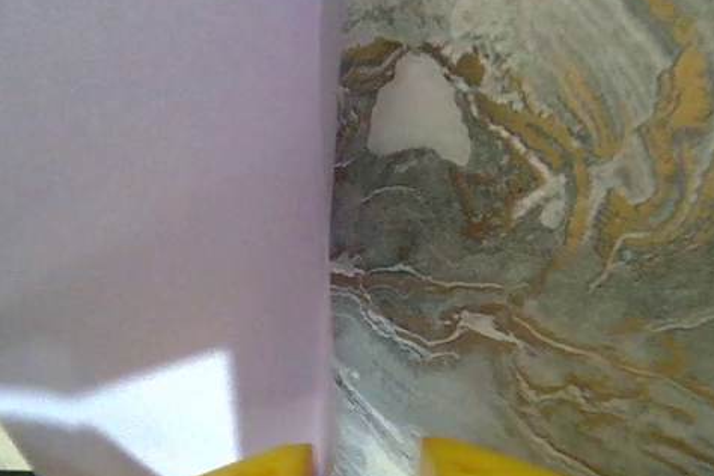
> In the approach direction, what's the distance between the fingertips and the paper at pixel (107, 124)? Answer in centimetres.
6.4 cm.
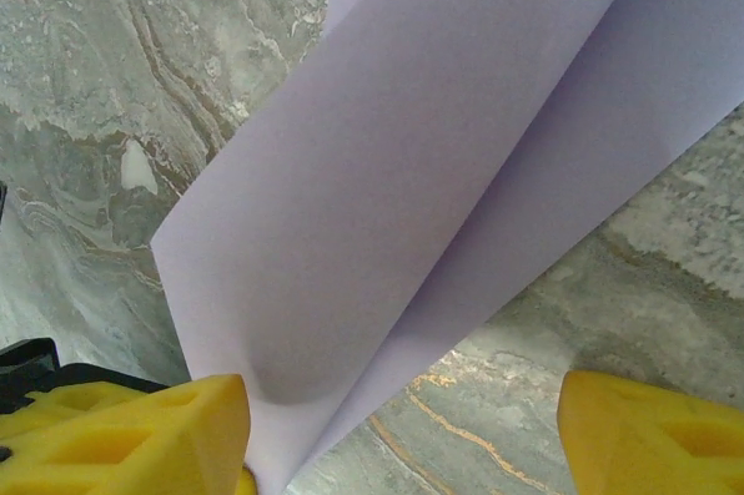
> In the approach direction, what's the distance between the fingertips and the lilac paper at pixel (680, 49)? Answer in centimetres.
0.8 cm.
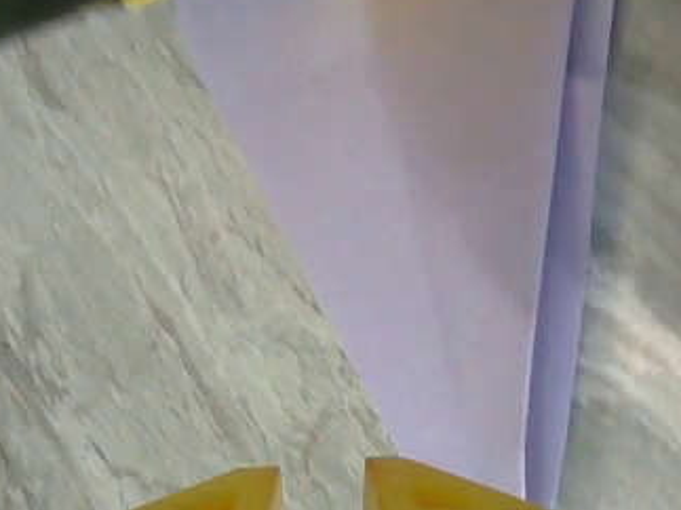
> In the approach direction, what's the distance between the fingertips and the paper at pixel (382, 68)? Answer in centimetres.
6.9 cm.
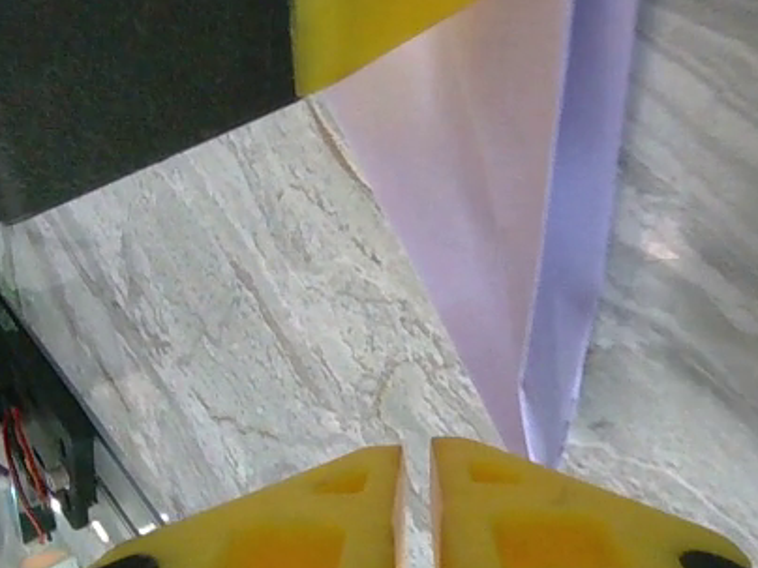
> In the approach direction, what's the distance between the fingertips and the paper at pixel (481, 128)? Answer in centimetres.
4.3 cm.
